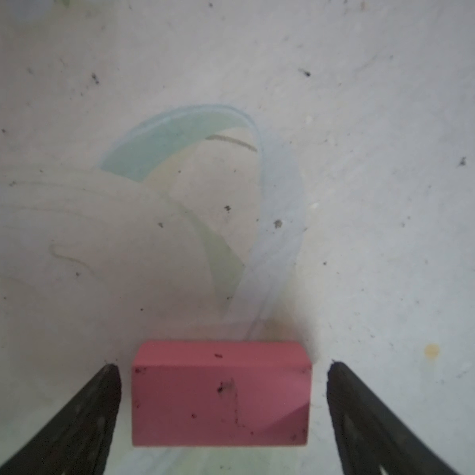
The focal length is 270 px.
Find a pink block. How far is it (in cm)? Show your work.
Pixel: (221, 395)
Endpoints: (132, 393), (310, 393)
Size in the image = 310 - 132 = 178 px
Actual size ≈ 6.0 cm
Distance from the camera = focal length * actual size / size in the image = 270 * 6.0 / 178 = 9.1 cm
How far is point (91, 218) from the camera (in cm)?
9.7
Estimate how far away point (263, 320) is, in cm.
10.3
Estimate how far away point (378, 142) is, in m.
0.098
